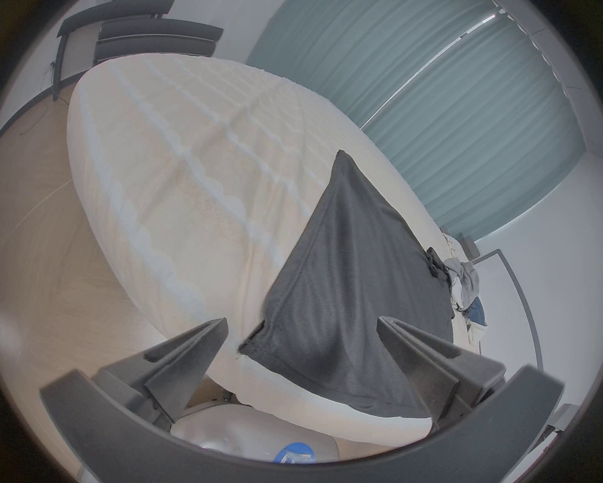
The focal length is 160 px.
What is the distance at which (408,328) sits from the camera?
0.066 meters

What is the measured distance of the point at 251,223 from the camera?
0.454 ft

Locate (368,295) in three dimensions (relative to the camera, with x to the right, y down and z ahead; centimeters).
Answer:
(7.9, 6.2, 17.6)

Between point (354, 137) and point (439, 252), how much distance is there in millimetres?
690

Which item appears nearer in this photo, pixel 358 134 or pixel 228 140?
pixel 228 140

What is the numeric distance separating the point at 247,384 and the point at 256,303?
62mm

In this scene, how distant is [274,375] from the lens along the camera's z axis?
0.095m

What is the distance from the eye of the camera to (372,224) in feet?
0.845

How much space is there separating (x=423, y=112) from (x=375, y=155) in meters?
0.965

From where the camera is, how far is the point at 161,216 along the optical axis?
0.096 metres

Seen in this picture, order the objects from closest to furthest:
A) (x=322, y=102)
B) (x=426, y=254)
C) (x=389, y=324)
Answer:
(x=389, y=324) → (x=426, y=254) → (x=322, y=102)

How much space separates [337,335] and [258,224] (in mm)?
121

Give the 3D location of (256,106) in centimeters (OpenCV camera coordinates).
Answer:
(-8.5, -25.9, 25.1)

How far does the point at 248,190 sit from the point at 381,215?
0.257m

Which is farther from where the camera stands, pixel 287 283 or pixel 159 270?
pixel 287 283

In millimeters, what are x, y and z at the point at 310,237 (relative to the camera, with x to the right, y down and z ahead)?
(10, -4, 165)

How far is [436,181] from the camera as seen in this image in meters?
1.213

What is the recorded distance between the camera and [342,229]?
0.198 meters

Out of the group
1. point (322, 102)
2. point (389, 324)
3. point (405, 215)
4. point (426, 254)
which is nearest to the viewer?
point (389, 324)

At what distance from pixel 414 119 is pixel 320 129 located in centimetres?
135.4

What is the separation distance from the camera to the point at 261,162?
7.13 inches

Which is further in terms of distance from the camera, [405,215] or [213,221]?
[405,215]

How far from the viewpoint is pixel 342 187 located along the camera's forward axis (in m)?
0.262
